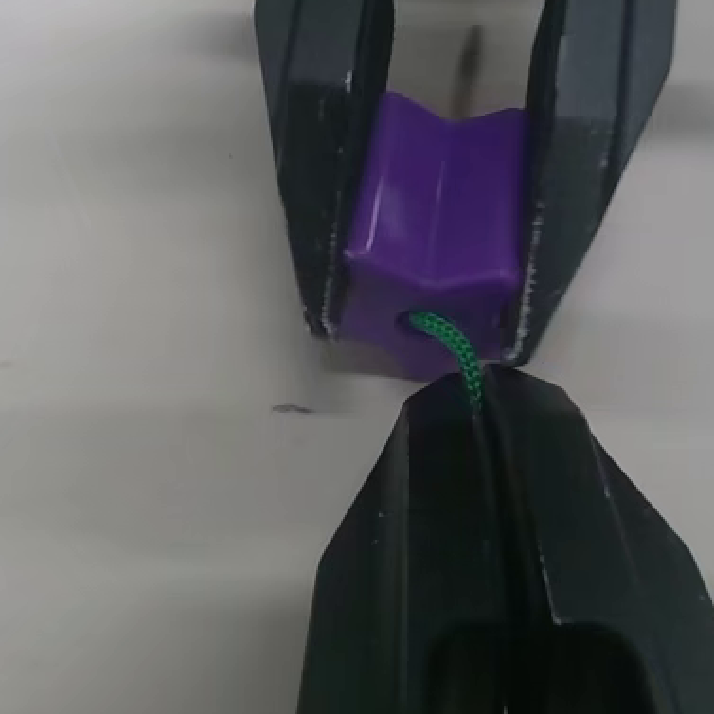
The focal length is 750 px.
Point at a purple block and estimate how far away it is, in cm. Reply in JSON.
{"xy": [432, 247], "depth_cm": 9.4}
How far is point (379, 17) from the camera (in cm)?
9.9
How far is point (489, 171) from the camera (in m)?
0.10
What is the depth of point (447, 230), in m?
0.10
